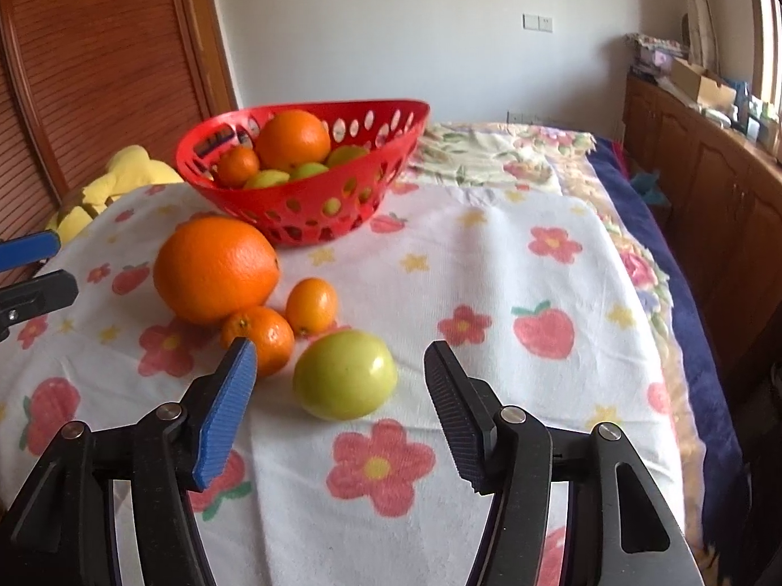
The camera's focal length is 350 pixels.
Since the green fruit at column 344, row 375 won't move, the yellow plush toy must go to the right in the image to meet it.
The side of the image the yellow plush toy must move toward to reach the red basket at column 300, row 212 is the right.
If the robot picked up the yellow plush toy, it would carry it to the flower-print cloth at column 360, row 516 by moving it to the right in the frame.
